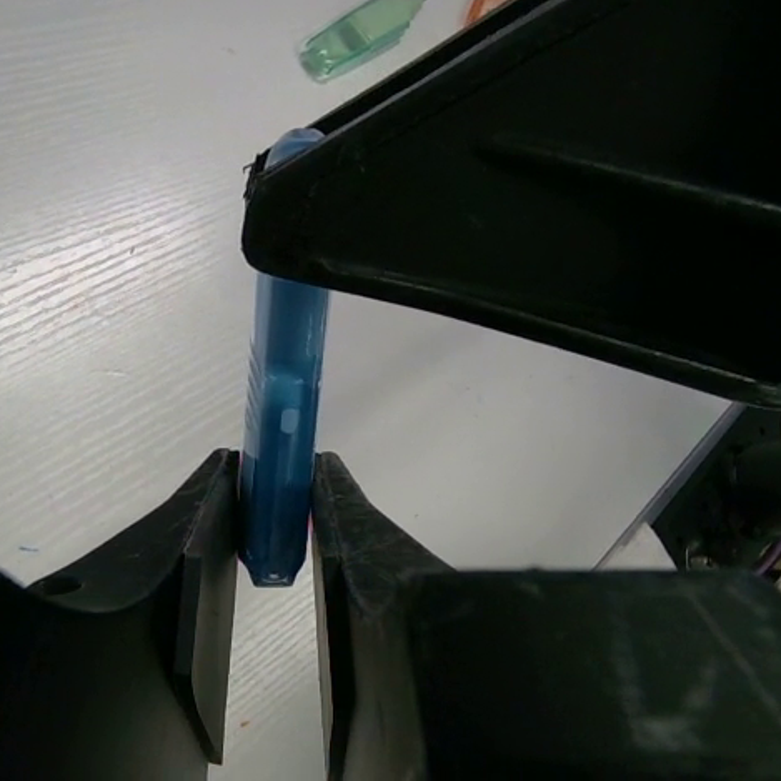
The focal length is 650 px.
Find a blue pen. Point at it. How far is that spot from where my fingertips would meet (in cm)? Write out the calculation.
Where the fingertips would meet: at (275, 461), depth ≈ 14.9 cm
Blue pen: at (290, 310), depth ≈ 11.6 cm
Ahead = object depth - fingertip depth = 11.6 - 14.9 = -3.3 cm
Right of the fingertips ≈ 0.4 cm
Down from the fingertips ≈ -3.0 cm
Straight-line distance = √(ahead² + right² + down²) = √((-3.3)² + 0.4² + (-3.0)²) = 4.5 cm
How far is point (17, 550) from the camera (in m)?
0.238
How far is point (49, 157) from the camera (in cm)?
27.8
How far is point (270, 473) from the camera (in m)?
0.120
